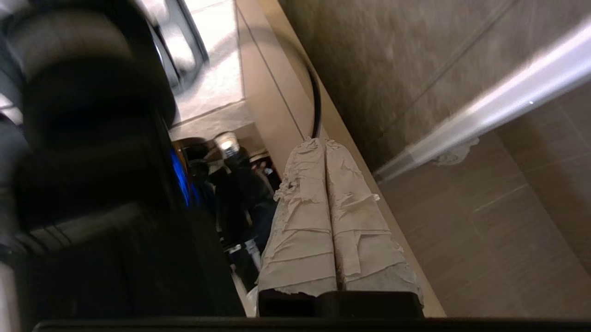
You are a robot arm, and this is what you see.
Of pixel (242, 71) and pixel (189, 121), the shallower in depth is pixel (242, 71).
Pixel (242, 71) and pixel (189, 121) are 0.38 m apart.
